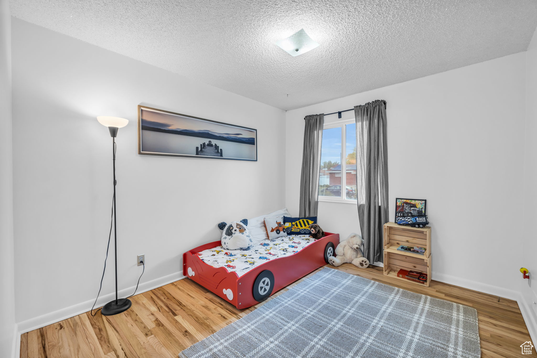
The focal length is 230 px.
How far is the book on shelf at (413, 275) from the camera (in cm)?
274.6
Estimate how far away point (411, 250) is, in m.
2.75
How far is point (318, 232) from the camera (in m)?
3.52
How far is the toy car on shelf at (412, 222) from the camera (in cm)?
274.2
